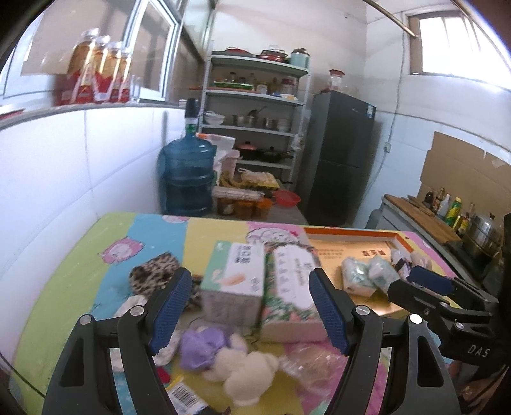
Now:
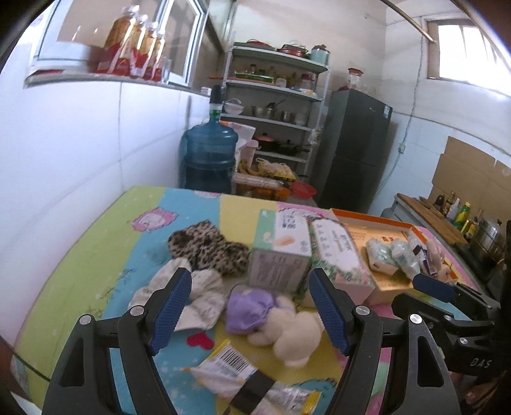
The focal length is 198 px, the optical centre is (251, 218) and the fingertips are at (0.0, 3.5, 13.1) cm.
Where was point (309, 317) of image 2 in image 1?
[261, 358]
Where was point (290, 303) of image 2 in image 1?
[243, 341]
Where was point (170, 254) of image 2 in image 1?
[131, 290]
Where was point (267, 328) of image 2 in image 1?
[216, 367]
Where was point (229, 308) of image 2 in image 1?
[182, 346]
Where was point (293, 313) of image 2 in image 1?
[244, 353]
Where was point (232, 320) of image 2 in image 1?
[184, 359]
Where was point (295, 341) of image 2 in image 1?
[244, 382]
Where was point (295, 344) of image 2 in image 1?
[244, 386]
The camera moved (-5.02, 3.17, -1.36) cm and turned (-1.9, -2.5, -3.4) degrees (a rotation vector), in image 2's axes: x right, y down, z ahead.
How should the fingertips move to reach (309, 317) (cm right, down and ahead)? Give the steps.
Same point in image 1: (261, 358)
Lens distortion: too large to triangulate
Depth by eye: about 17.3 cm
Right of the camera: about 5.8 cm
Down from the camera: about 9.8 cm
Offset = (right, down, depth) - fingertips = (5.8, 9.8, 17.3) - (0.0, 3.5, 13.1) = (5.8, 6.3, 4.2) cm
Between the fingers? no
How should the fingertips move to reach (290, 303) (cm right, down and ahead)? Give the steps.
Same point in image 1: (243, 341)
Lens distortion: too large to triangulate
Depth by eye: about 19.2 cm
Right of the camera: about 4.1 cm
Down from the camera: about 8.9 cm
Offset = (right, down, depth) - fingertips = (4.1, 8.9, 19.2) - (0.0, 3.5, 13.1) = (4.1, 5.4, 6.1) cm
Between the fingers? no
